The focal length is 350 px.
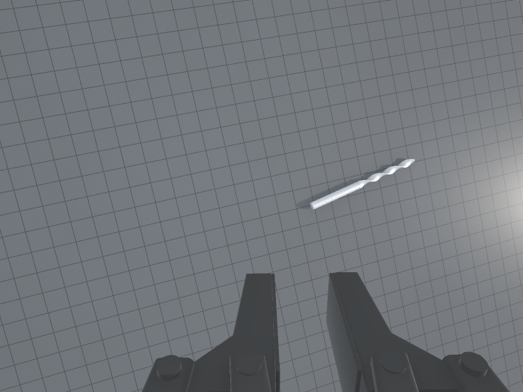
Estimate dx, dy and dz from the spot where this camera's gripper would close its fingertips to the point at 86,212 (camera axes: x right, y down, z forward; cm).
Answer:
(-9.0, -2.2, 5.7)

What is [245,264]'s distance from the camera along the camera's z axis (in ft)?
0.57

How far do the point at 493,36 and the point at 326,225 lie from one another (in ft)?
0.46

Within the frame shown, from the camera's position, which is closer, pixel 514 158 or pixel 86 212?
pixel 86 212

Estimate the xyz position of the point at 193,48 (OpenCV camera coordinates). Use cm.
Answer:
(-3.1, -6.8, 16.4)

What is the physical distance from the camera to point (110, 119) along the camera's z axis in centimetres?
15.8

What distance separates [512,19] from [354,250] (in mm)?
155

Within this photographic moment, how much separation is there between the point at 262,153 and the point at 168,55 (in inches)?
2.44

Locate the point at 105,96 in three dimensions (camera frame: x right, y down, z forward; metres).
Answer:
(-0.069, -0.044, 0.157)

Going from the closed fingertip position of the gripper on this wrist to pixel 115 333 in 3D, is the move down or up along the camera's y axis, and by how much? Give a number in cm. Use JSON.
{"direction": "down", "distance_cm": 3.4}

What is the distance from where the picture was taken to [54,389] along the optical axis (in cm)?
15.9

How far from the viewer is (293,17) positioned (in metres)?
0.17

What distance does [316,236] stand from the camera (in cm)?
17.9

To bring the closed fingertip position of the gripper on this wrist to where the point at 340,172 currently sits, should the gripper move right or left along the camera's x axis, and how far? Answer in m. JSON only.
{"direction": "right", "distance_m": 0.029}

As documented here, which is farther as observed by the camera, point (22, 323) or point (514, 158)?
point (514, 158)

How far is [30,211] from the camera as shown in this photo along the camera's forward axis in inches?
6.05

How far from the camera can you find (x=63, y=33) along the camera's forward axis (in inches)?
6.03

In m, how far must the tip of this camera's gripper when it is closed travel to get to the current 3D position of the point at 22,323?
0.13

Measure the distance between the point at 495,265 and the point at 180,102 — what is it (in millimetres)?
192

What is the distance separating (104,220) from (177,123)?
5.5 cm

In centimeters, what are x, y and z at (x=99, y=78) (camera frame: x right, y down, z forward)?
(-7.2, -5.2, 15.7)

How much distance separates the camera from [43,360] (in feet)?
0.52

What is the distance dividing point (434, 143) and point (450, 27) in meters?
0.06

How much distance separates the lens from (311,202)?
0.18m
